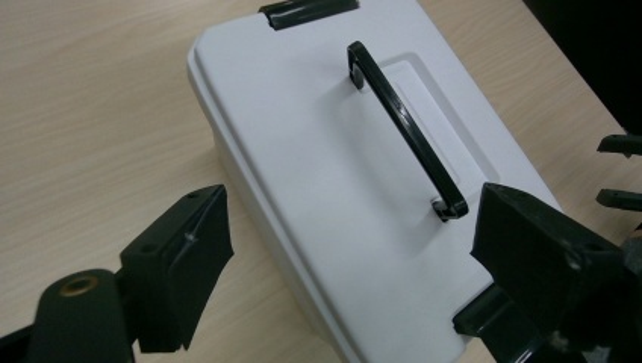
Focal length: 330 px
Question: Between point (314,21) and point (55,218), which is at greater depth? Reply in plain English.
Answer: Comparing point (55,218) and point (314,21), the more distant object is point (55,218).

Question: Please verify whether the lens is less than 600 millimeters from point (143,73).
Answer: yes

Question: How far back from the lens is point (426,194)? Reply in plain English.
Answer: In camera coordinates, point (426,194) has a depth of 196 millimeters.

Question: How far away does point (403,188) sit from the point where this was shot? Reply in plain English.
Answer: Point (403,188) sits 193 millimeters from the camera.

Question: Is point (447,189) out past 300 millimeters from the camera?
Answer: no

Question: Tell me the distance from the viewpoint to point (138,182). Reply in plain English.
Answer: The z-distance from the camera to point (138,182) is 292 millimeters.

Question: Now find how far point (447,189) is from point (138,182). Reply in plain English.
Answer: Point (138,182) and point (447,189) sit about 260 millimeters from each other.

